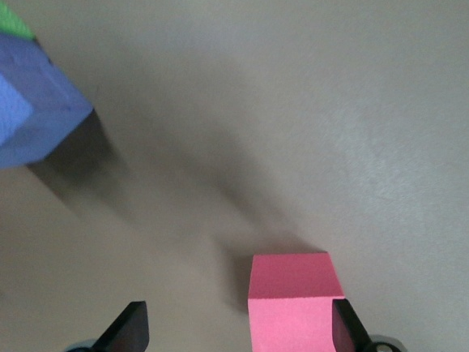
The pink block at [294, 287]: still ahead of the fingertips after they advance 60 mm in the direction they face?
[A] No
[B] Yes
Answer: A
How far should the fingers shift up or down, in the wrist frame, to be in line with the green block at [20, 30]?
[A] up: 159 mm
[B] down: 159 mm
Answer: A
Find the offset of the purple block at [42, 106] from the fingertip point, expressed in the gripper frame.
[A] right: 111 mm, then down: 104 mm, then forward: 23 mm
[B] left: 111 mm, then down: 104 mm, then forward: 23 mm
[C] right: 111 mm, then up: 104 mm, then forward: 23 mm
[D] left: 111 mm, then up: 104 mm, then forward: 23 mm
Answer: D
How far does the hand have to reach forward to get level with the green block at [20, 30]?
[A] 63 mm
[B] 7 mm
[C] 14 mm
[D] 30 mm
Answer: A
left shift needed to align gripper with the pink block at [294, 287]?
[A] No
[B] Yes
Answer: A
Tell me which way, left or right, the TCP should go for the green block at [20, 30].
[A] left
[B] right
Answer: A
